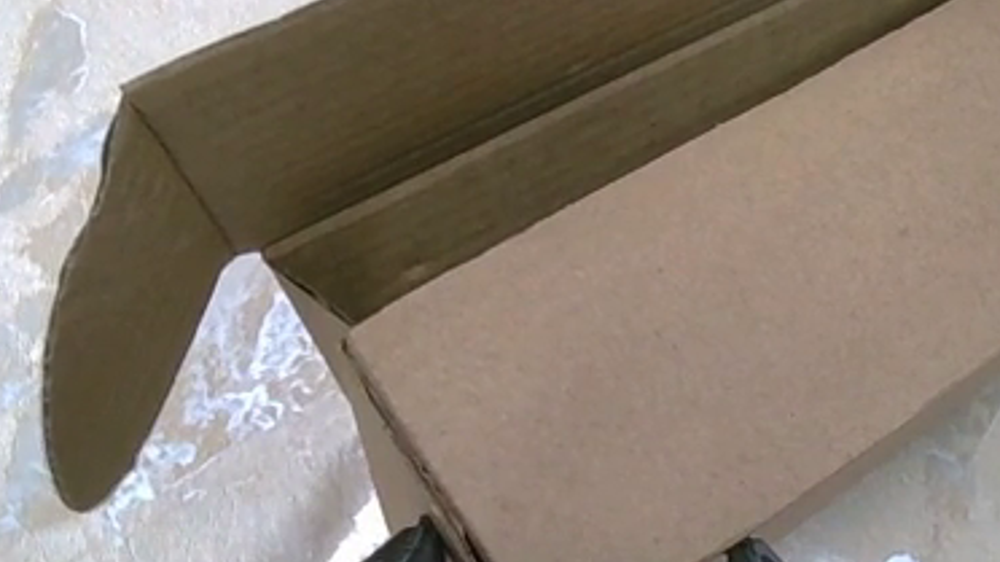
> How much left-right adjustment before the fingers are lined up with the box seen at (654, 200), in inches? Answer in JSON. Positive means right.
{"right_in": 0.4}
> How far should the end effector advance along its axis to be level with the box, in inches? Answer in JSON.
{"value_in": 1.3}
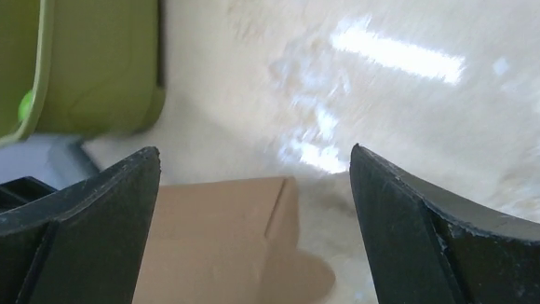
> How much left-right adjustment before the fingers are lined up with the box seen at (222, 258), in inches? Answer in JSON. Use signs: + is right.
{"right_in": -0.7}
